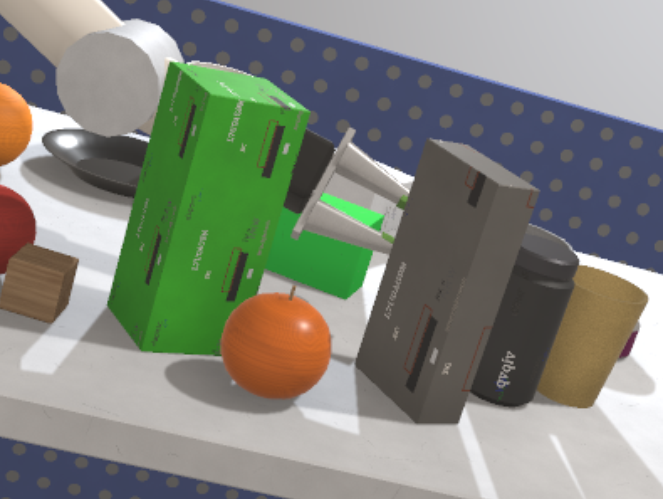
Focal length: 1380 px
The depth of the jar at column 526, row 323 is 101 centimetres.
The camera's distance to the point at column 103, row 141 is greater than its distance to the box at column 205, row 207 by 42 centimetres.
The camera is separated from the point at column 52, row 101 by 166 centimetres.
